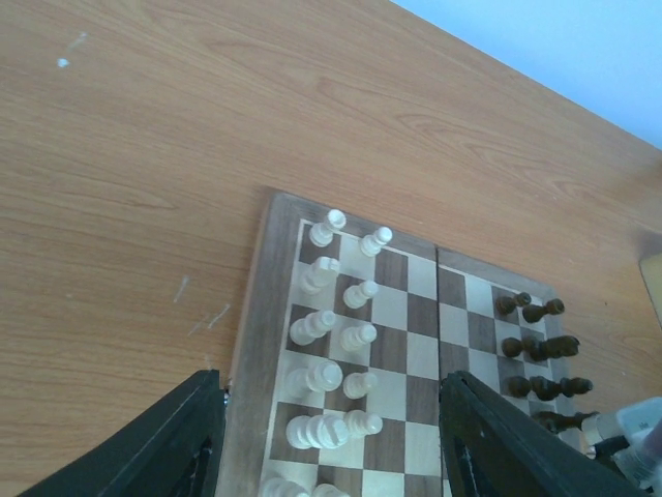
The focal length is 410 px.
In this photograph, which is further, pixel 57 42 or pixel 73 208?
pixel 57 42

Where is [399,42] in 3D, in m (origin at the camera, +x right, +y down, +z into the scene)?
(0.087, -0.249, 0.485)

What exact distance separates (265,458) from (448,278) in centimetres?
19.6

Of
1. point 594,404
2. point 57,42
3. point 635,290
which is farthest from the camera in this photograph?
point 635,290

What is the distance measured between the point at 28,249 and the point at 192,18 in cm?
24.7

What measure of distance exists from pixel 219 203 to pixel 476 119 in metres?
0.347

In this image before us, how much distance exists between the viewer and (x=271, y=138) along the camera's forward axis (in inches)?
13.50

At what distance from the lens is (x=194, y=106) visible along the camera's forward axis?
0.322 metres

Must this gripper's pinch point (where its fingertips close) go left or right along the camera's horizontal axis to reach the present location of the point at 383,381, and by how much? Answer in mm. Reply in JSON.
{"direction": "right", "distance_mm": 36}

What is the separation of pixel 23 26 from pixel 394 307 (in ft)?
1.095

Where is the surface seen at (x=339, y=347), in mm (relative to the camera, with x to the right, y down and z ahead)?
(8, 64, 267)

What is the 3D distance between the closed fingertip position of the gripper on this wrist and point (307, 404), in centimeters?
16.0

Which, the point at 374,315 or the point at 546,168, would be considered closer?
the point at 374,315

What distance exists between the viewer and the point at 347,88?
40.9 centimetres

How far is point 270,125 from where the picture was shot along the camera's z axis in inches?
13.68

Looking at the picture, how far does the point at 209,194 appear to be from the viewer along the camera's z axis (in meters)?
0.297

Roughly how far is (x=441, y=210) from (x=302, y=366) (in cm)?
22.4

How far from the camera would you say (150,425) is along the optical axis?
66mm

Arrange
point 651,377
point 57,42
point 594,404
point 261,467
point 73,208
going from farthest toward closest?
point 651,377
point 594,404
point 57,42
point 73,208
point 261,467

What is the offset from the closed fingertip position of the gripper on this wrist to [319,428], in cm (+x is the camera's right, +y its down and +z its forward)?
(-0.6, 5.2, 10.1)

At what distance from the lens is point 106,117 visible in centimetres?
28.6

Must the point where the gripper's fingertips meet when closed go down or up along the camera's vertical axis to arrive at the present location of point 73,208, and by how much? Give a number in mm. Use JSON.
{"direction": "up", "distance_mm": 61}

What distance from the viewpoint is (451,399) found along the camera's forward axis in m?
0.087

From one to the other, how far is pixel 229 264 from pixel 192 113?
0.423 feet

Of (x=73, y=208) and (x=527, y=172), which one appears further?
(x=527, y=172)

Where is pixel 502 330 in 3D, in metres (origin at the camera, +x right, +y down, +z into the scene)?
(0.146, 0.068, 0.336)

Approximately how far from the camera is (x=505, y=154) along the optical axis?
48.8cm
